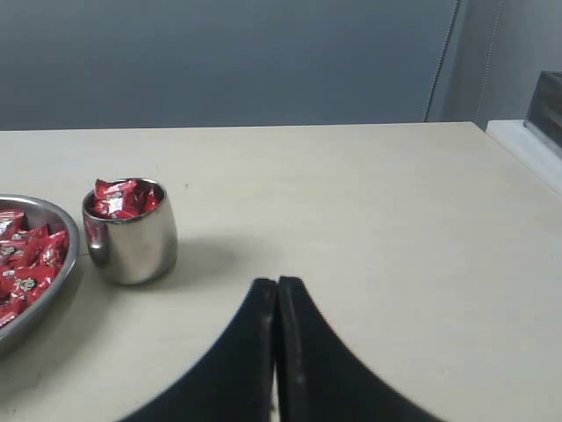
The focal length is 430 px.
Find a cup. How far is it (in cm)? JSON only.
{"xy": [132, 242], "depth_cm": 34.9}
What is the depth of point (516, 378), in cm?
30.9
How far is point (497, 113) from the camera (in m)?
0.869
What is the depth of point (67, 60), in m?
0.872
